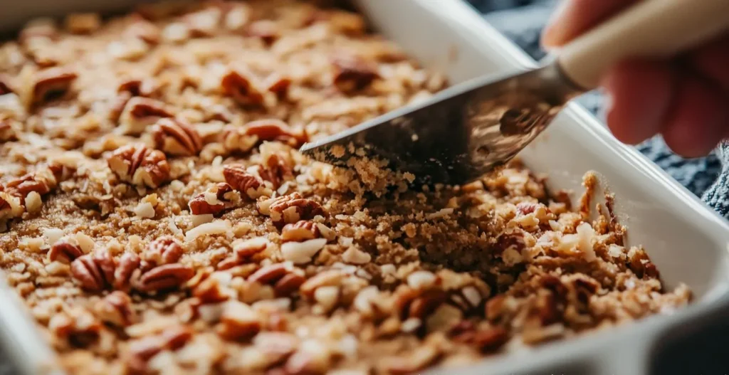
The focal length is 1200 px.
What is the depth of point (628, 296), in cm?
38.7
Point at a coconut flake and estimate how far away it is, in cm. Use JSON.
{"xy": [302, 250], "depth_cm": 39.8}
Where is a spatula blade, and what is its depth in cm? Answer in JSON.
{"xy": [452, 129], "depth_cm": 41.5}
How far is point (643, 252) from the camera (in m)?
0.41
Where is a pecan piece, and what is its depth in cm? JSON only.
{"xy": [275, 131], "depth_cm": 46.3}
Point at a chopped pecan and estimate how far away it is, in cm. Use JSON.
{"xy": [139, 165], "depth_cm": 43.9}
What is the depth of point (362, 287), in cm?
38.6
